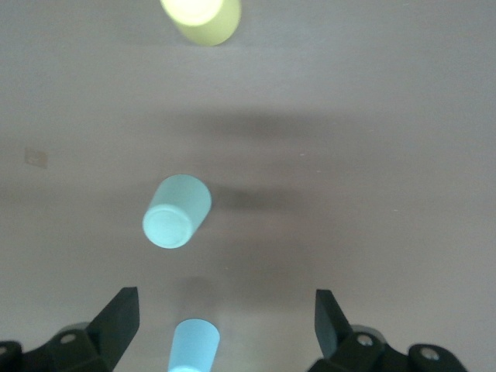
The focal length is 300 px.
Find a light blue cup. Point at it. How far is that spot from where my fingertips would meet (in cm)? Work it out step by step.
Where the fingertips would meet: pixel (230, 296), depth ~ 16.4 cm
Light blue cup: pixel (194, 349), depth ~ 44.2 cm
Ahead = object depth - fingertip depth = 44.2 - 16.4 = 27.8 cm
Right of the fingertips ~ -7.1 cm
Down from the fingertips ~ 18.2 cm
Total distance = sqrt(ahead**2 + right**2 + down**2) = sqrt(27.8**2 + (-7.1)**2 + 18.2**2) = 34.0 cm
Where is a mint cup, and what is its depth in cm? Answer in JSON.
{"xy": [177, 211], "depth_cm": 32.6}
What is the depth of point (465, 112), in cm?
36.5
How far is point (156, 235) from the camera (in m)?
0.34
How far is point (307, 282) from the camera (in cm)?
45.6
